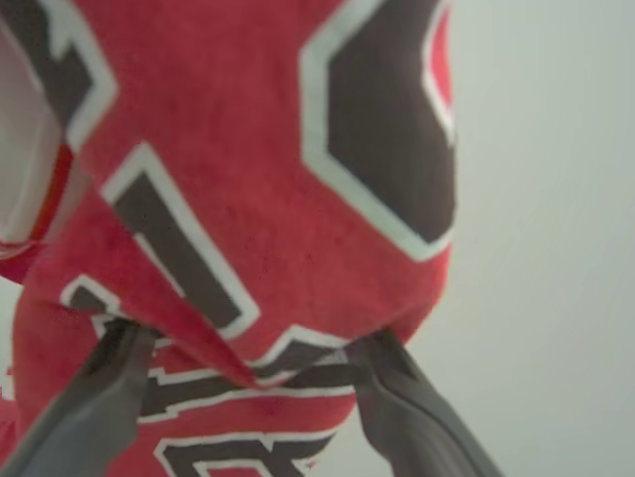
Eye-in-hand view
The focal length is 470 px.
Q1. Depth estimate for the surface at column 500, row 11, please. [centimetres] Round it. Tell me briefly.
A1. The camera is 50cm from the surface at column 500, row 11.

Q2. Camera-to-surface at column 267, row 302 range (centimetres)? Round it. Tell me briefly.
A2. 8cm from the camera.

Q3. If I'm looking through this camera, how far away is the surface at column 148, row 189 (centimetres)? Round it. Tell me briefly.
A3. It's roughly 7cm from the lens.

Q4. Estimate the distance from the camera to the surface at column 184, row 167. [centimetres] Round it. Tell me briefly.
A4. About 7cm.

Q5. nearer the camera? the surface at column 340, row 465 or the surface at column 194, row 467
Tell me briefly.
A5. The surface at column 194, row 467.

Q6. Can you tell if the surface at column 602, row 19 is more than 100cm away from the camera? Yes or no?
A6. no

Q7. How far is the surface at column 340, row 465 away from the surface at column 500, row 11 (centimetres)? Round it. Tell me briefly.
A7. I get 56cm.

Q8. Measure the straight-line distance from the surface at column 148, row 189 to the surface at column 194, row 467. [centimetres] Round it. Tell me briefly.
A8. It's about 9cm.

